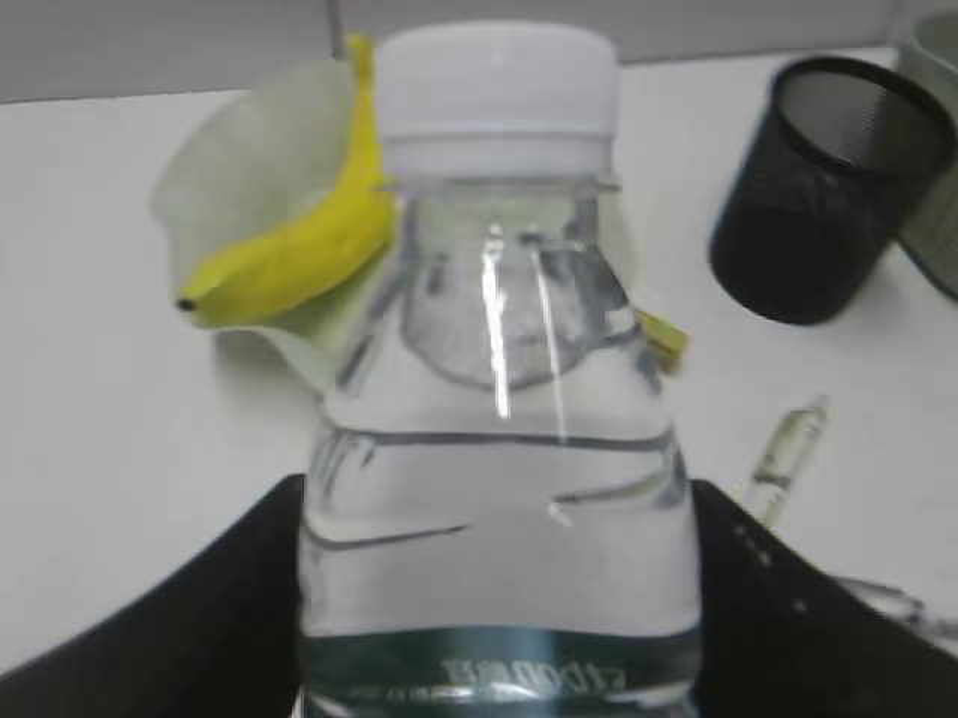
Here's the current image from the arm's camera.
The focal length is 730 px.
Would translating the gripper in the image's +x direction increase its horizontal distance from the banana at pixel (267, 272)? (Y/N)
Y

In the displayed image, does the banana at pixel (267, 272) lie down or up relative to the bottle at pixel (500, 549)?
Up

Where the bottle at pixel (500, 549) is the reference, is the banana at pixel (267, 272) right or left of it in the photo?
Left

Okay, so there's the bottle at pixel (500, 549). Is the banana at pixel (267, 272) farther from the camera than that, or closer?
Farther

